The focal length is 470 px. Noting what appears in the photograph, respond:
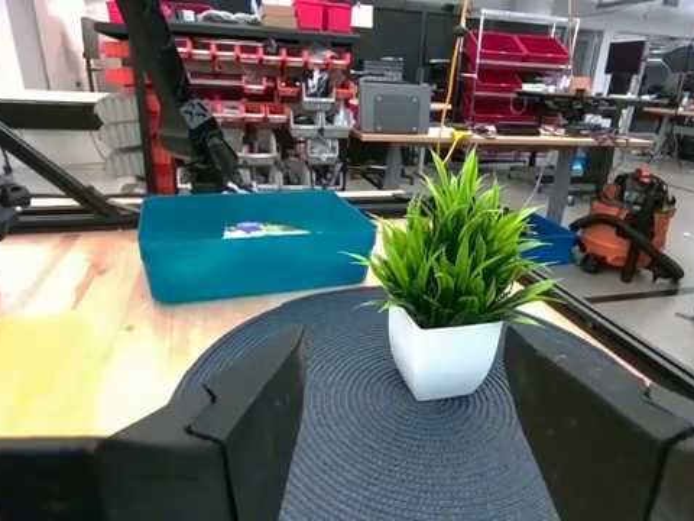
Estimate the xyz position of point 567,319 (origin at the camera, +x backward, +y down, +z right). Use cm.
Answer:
(-48.5, 6.2, 23.3)

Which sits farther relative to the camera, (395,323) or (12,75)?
(12,75)

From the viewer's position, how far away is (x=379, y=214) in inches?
31.69

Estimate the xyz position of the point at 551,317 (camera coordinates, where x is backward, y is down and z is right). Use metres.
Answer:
(-0.488, 0.060, 0.217)

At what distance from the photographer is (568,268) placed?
2722mm

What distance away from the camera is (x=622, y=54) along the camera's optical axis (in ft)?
11.357

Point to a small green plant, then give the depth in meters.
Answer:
[454,275], 0.311 meters

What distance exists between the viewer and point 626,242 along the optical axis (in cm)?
253.9

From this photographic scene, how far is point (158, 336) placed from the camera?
431mm

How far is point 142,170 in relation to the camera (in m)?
2.739

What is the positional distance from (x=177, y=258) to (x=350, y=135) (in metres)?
1.991

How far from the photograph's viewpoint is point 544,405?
0.283 feet

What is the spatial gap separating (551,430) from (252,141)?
2257mm

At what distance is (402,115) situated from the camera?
2.262 m

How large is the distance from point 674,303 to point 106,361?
2721mm

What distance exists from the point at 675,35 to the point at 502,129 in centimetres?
324.2

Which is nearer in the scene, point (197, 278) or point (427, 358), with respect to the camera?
point (427, 358)
